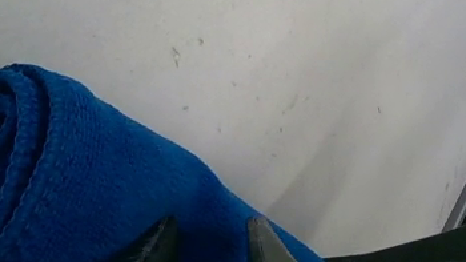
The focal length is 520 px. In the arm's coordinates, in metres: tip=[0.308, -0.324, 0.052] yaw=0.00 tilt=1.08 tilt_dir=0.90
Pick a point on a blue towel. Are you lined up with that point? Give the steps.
Blue towel: pixel (40, 180)
Where the gripper would land if lowered straight down: (211, 224)
Offset right in the picture ≈ -0.054 m
Offset up in the picture ≈ 0.019 m
Picture right, in the arm's axes = (cos(yaw), sin(yaw)) = (cos(0.00), sin(0.00)) = (1.000, 0.000)
Picture up, in the arm's axes = (-sin(yaw), cos(yaw)) = (0.000, 1.000)
Move = offset right * picture right + offset up * picture up = -0.054 * (1.000, 0.000) + 0.019 * (0.000, 1.000) = (-0.054, 0.019) m
Target = tip + move = (0.308, -0.324) + (-0.054, 0.019) = (0.254, -0.305) m
Distance to move = sqrt((-0.054)^2 + 0.019^2) = 0.057 m
Lined up (within 0.02 m)? 0.057 >= 0.02, so no
